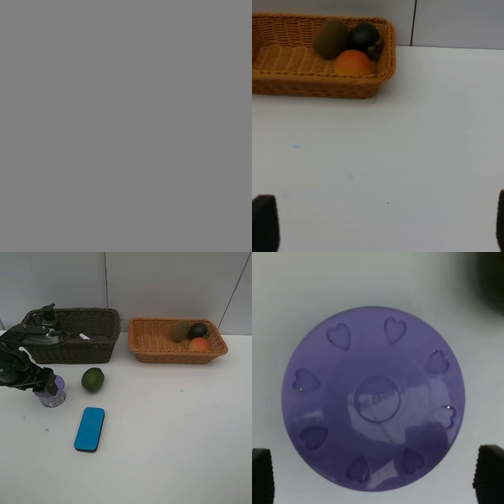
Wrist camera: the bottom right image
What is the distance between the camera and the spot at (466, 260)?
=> about 187 millimeters
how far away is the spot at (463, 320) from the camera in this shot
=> about 186 millimeters
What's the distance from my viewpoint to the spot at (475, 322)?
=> about 187 millimeters
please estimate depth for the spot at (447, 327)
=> about 186 millimeters
